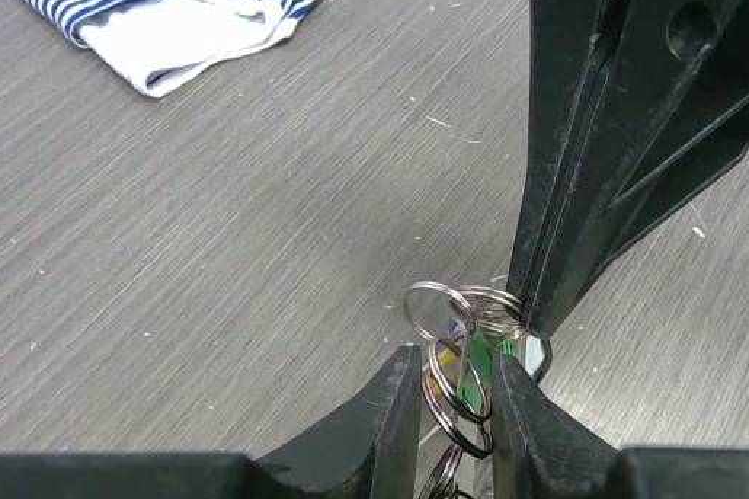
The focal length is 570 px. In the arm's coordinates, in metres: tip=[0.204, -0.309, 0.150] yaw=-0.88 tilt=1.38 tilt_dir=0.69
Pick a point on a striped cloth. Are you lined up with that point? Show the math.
Striped cloth: pixel (163, 10)
Where the gripper would land if it went straight down: (439, 468)
Offset right in the picture ≈ -0.191 m
Offset up in the picture ≈ 0.285 m
Picture right, in the arm's axes = (cos(yaw), sin(yaw)) = (cos(-0.88), sin(-0.88)) = (0.637, -0.771)
Picture up, in the arm's axes = (-sin(yaw), cos(yaw)) = (0.771, 0.637)
Move = offset right · picture right + offset up · picture up = -0.191 · (0.637, -0.771) + 0.285 · (0.771, 0.637) = (0.098, 0.329) m
Goal = tip + move = (0.204, -0.309) + (0.098, 0.329) = (0.302, 0.020) m
Distance to move = √(0.098² + 0.329²) = 0.343 m
Lined up (within 0.02 m)? 0.343 ≥ 0.02, so no
